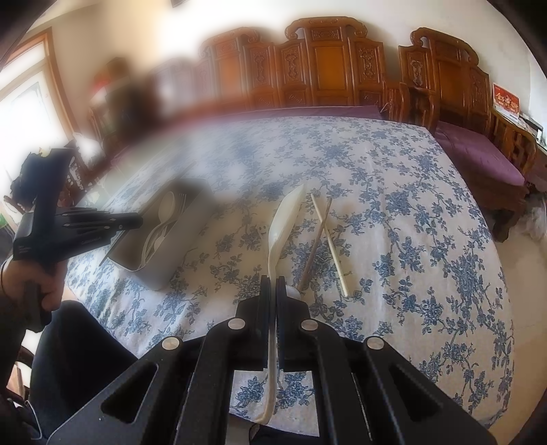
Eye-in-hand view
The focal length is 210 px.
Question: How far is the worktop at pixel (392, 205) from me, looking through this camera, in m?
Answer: 0.310 m.

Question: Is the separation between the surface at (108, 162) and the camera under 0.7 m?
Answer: No.

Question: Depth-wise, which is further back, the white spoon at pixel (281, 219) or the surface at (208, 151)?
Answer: The surface at (208, 151).

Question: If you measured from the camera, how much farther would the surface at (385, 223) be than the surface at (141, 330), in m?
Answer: 0.057 m.

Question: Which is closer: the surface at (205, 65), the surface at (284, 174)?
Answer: The surface at (284, 174).

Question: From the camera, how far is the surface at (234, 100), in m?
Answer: 1.318 m.

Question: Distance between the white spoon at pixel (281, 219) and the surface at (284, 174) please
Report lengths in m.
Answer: 0.292 m.

